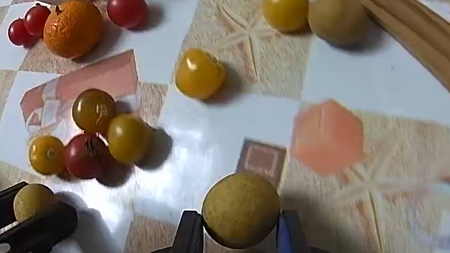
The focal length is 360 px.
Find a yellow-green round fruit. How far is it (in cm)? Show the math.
Pixel: (241, 206)
Edge pixels: (213, 238), (268, 182)
Size in the image = sqrt((268 - 213)^2 + (238 - 182)^2) = 78 px
Real size: about 2.6 cm
Distance from the camera = focal length * real size / size in the image = 360 * 2.6 / 78 = 12.0 cm
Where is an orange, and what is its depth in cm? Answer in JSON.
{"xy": [73, 25], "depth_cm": 17.8}
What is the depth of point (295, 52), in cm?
16.0
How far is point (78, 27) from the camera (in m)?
0.179
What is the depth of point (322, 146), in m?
0.143
